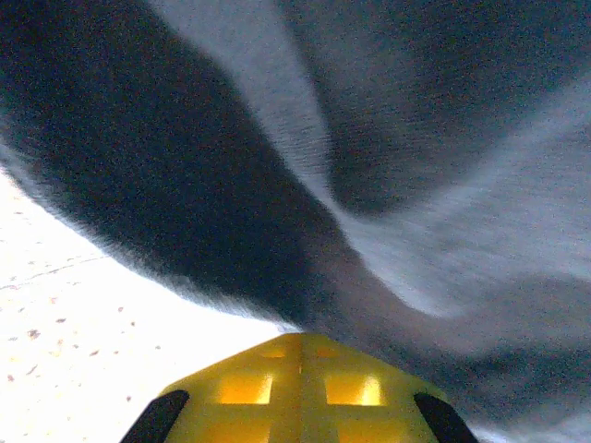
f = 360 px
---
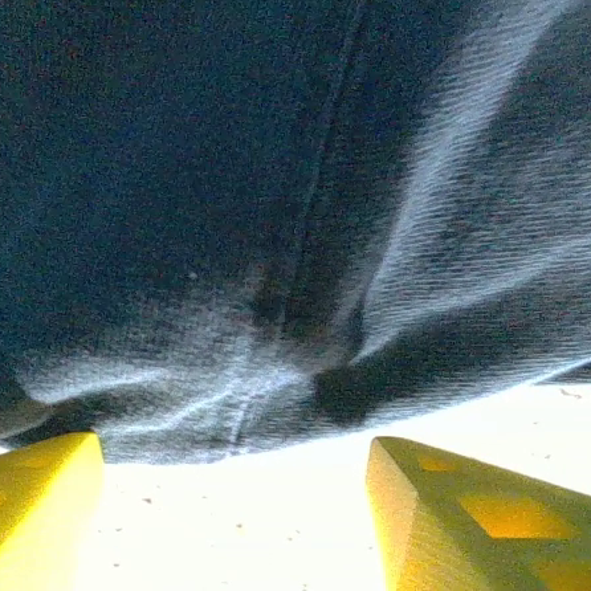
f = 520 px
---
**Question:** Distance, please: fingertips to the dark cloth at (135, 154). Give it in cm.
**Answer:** 5.7cm

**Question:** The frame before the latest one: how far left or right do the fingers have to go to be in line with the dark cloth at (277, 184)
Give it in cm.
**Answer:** Left by 0.7cm

